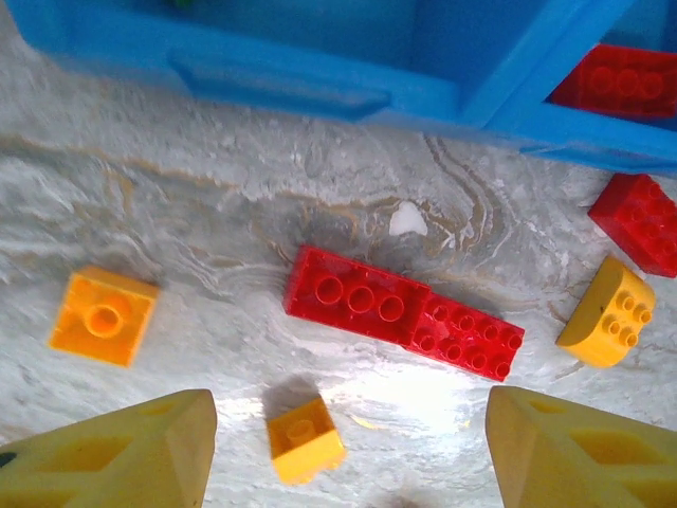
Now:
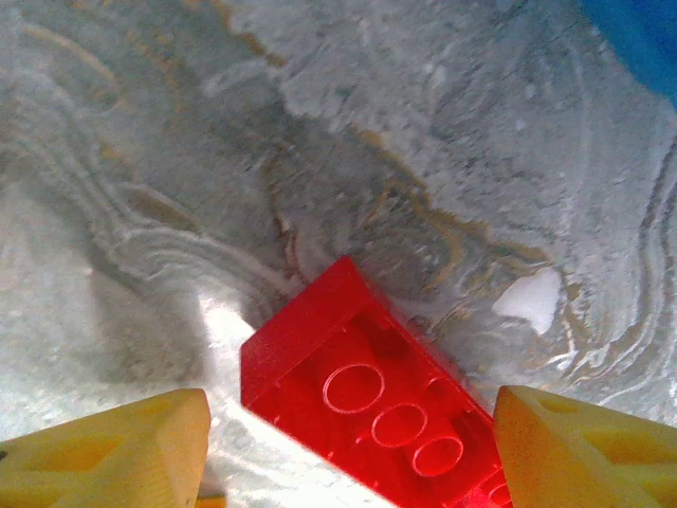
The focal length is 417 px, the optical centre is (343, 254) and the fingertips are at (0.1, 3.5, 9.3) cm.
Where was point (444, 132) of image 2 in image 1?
[314, 174]
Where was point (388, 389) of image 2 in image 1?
[345, 285]
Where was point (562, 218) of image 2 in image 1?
[392, 178]
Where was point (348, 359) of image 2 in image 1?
[320, 277]
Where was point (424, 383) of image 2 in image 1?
[364, 276]
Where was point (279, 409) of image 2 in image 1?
[302, 310]
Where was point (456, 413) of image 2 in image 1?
[391, 284]
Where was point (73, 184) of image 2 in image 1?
[189, 268]
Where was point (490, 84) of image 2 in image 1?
[320, 147]
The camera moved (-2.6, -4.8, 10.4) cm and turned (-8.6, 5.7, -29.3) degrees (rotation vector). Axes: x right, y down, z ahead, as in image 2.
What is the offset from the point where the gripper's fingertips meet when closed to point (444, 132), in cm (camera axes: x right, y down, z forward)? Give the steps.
In image 1: (314, 174)
Lens distortion: small
Corrected for the turn = (314, 174) rotated by (8.6, -5.7, 29.3) degrees = (333, 94)
Parallax in x = 333 - 444 = -111 px
Pixels from centre = 333 - 343 = -10 px
Depth = (focal length * move right - pixels from centre * move ahead) / parallax = (417 * (-2.6) - (-10) * 10.4) / (-111) = (-1084.2 - (-104)) / (-111) = -980.2 / (-111) = 8.8 cm
Right of the camera = (x - centre x) * depth / focal length = (444 - 343) * 8.8 / 417 = 2.1 cm
Down from the camera = (y - centre y) * depth / focal length = (132 - 254) * 8.8 / 417 = -2.6 cm
Offset = (right, down, depth) - fingertips = (2.1, -2.6, 8.8) - (0.1, 3.5, 9.3) = (2.0, -6.1, -0.5) cm
Between the fingers? no
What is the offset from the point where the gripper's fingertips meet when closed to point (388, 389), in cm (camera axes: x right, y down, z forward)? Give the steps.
In image 1: (345, 285)
Lens distortion: small
Corrected for the turn = (345, 285) rotated by (8.6, -5.7, 29.3) degrees = (305, 211)
Parallax in y = 211 - 389 = -178 px
Pixels from centre = 211 - 254 = -43 px
Depth = (focal length * move down - pixels from centre * move ahead) / parallax = (417 * (-4.8) - (-43) * 10.4) / (-178) = (-2001.6 - (-447.2)) / (-178) = -1554.4 / (-178) = 8.7 cm
Right of the camera = (x - centre x) * depth / focal length = (388 - 343) * 8.7 / 417 = 0.9 cm
Down from the camera = (y - centre y) * depth / focal length = (389 - 254) * 8.7 / 417 = 2.8 cm
Offset = (right, down, depth) - fingertips = (0.9, 2.8, 8.7) - (0.1, 3.5, 9.3) = (0.8, -0.7, -0.6) cm
Between the fingers? yes
